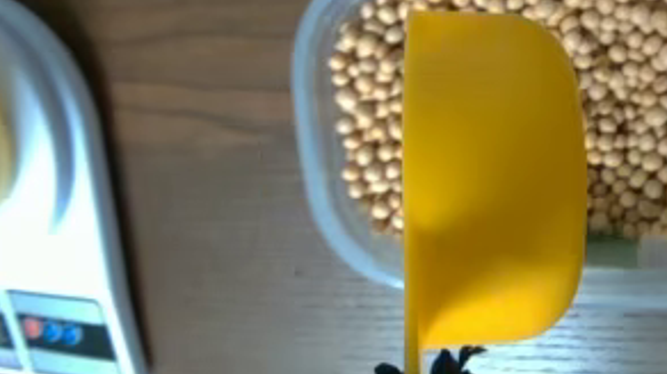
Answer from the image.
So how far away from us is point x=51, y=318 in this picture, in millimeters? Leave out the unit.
417
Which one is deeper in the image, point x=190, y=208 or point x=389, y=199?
point x=190, y=208
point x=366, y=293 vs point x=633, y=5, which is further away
point x=366, y=293
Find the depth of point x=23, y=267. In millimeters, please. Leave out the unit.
410
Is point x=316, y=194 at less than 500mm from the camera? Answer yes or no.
Yes.
